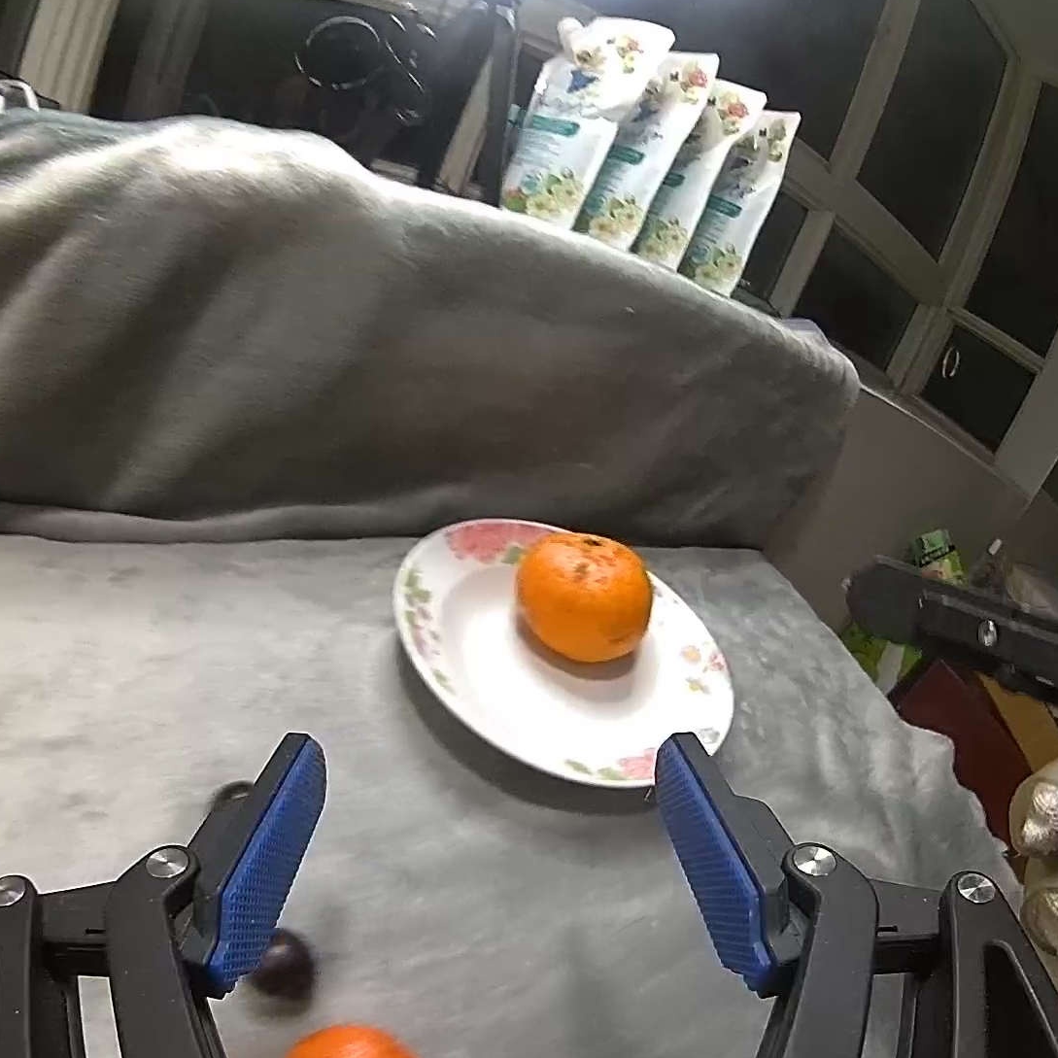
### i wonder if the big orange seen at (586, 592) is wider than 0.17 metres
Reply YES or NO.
NO

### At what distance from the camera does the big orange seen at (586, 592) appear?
27.9 centimetres

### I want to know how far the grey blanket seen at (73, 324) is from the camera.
19.9 centimetres

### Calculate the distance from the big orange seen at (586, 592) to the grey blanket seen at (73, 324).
27.1 centimetres

